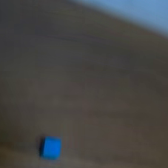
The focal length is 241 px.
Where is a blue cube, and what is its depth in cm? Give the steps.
Location: (51, 148)
Opposite edges: (50, 137), (50, 158)
Size in pixels = 158 − 137 = 21 px
Physical size ≈ 3.6 cm
Distance = focal length × physical size ÷ size in pixels = 241 × 3.6 ÷ 21 = 41.3 cm
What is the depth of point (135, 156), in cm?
48.9
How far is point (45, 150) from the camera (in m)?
0.395
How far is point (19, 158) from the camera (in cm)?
39.7
